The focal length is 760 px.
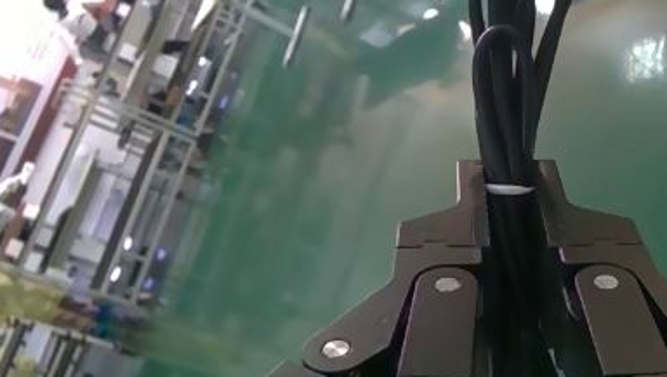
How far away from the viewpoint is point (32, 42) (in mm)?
6088

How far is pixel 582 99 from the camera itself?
2.10 meters

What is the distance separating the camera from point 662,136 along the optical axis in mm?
1753

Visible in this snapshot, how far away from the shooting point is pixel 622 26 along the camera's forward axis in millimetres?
2052

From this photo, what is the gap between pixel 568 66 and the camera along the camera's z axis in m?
2.23

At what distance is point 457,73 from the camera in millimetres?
2718

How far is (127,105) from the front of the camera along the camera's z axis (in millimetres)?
5194
